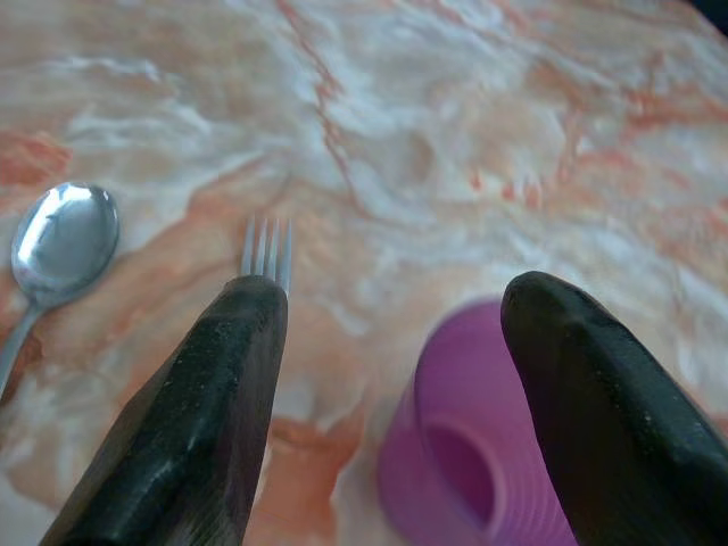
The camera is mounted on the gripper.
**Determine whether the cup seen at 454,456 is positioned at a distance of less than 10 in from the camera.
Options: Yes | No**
Yes

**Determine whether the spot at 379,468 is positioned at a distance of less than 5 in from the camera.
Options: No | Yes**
No

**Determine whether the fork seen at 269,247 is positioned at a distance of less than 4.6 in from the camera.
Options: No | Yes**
No

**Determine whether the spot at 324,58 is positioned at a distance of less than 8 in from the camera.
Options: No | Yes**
No

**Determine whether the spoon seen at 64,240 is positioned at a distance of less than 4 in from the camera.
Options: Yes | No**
No

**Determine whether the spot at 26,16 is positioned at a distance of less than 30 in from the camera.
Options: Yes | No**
Yes

